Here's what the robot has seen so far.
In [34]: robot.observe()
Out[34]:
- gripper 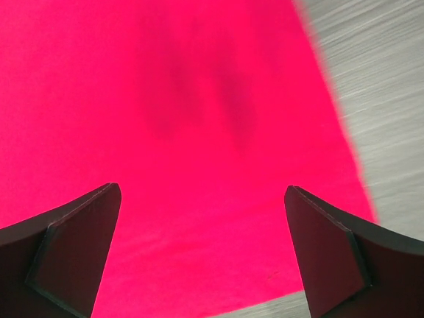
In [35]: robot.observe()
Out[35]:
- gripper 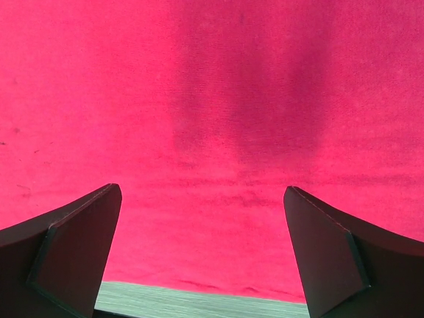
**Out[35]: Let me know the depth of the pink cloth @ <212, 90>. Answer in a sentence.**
The pink cloth @ <212, 90> appears at a camera distance of 18.7 cm.

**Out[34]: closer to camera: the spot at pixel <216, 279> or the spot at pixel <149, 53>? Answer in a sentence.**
From the camera's viewpoint, the closer of the spot at pixel <216, 279> and the spot at pixel <149, 53> is the spot at pixel <149, 53>.

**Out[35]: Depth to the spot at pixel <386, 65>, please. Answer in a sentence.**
Looking through the camera, the spot at pixel <386, 65> is about 15.5 cm away.

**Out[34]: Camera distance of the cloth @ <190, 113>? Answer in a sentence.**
Along the camera's viewing axis, the cloth @ <190, 113> is 26.4 cm out.

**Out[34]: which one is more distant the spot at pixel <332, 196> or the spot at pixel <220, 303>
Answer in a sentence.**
Between the spot at pixel <332, 196> and the spot at pixel <220, 303>, the object deeper in the scene is the spot at pixel <220, 303>.

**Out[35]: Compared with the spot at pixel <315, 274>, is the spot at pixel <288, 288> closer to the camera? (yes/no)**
no

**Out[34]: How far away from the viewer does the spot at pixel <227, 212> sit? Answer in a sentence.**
Judging by eye, the spot at pixel <227, 212> is 28.8 cm from the camera.

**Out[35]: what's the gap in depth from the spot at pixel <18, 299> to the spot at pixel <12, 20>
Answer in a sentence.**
The camera's distance to the spot at pixel <12, 20> is greater than its distance to the spot at pixel <18, 299> by 14.0 cm.

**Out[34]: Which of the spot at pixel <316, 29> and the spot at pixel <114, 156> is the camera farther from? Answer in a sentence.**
Between the spot at pixel <114, 156> and the spot at pixel <316, 29>, the one that lies farther from the camera is the spot at pixel <114, 156>.

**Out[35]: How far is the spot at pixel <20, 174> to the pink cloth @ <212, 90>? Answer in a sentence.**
The segment joining the spot at pixel <20, 174> and the pink cloth @ <212, 90> has a length of 21.5 cm.

